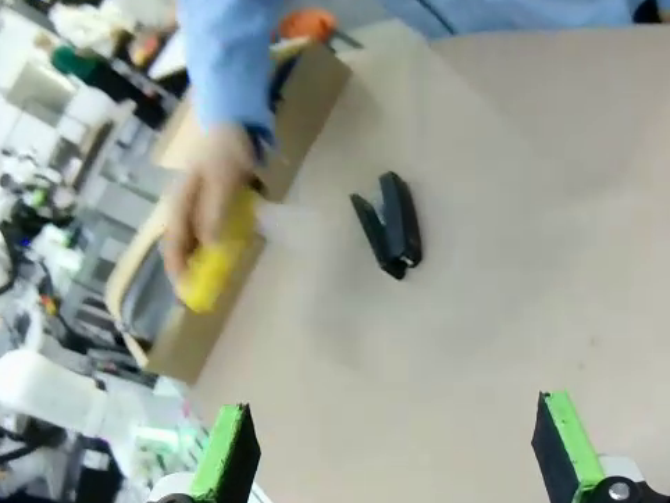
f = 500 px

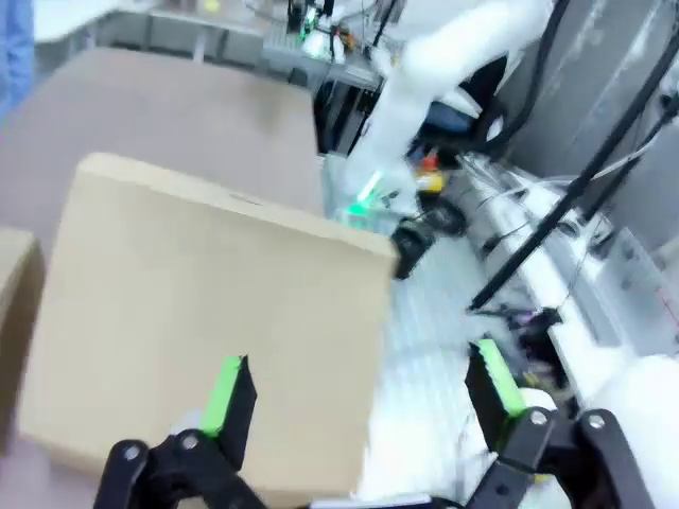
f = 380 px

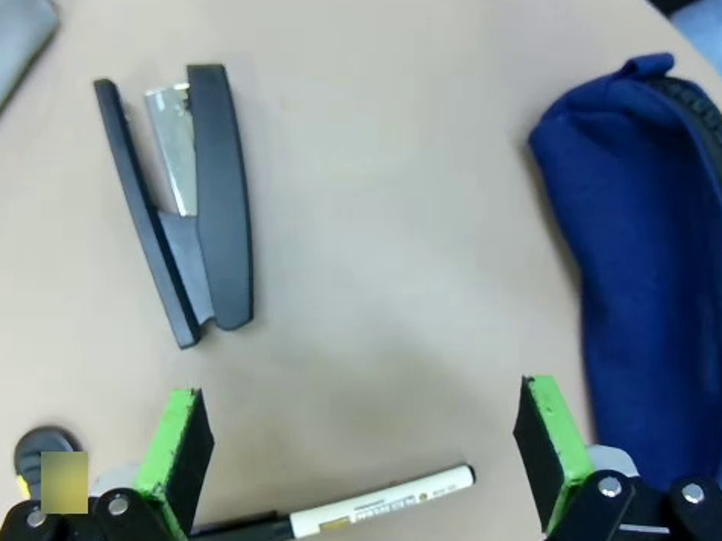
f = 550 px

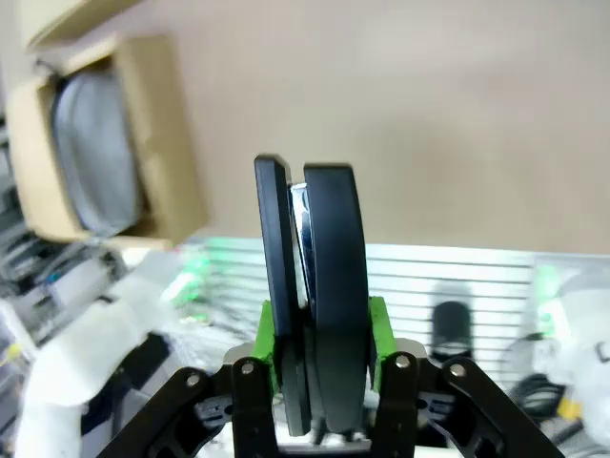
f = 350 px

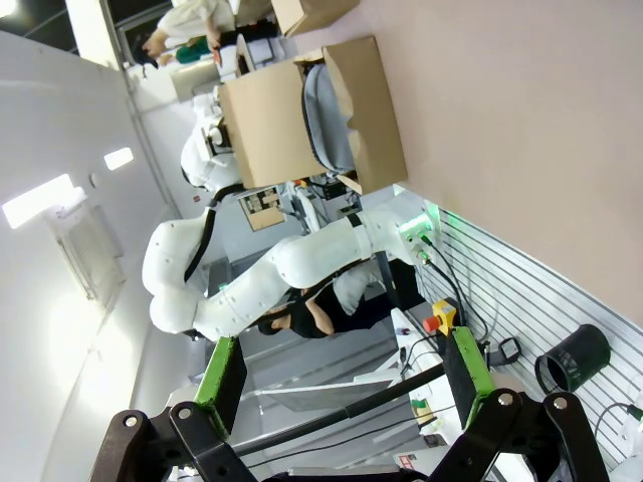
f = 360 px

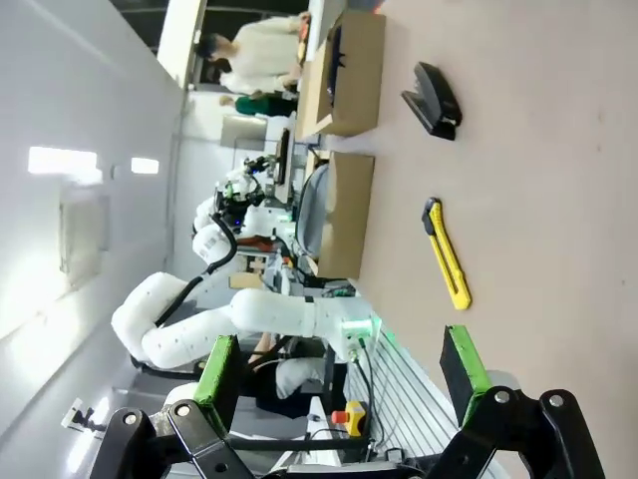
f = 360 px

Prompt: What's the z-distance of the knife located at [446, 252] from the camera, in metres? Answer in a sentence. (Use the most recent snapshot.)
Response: In camera coordinates, the knife located at [446, 252] has a depth of 0.380m.

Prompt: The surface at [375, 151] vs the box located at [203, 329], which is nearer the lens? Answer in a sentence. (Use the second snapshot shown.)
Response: Of the surface at [375, 151] and the box located at [203, 329], the lower depth value goes to the box located at [203, 329].

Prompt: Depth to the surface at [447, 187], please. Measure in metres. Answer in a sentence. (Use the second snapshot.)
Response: The picture puts the surface at [447, 187] at a depth of 1.065m.

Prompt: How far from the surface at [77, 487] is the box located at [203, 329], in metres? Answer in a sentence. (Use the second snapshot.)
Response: Between the box located at [203, 329] and the surface at [77, 487], the distance is 0.185m.

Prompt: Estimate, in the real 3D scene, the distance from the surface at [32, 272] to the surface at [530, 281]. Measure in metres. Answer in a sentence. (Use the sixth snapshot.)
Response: The segment joining the surface at [32, 272] and the surface at [530, 281] has a length of 2.857m.

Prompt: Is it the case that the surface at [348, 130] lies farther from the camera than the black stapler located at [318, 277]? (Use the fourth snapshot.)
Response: Yes

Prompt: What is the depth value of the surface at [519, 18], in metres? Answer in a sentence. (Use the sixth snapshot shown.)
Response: Looking through the camera, the surface at [519, 18] is about 0.253m away.

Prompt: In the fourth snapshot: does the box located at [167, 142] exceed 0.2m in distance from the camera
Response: Yes

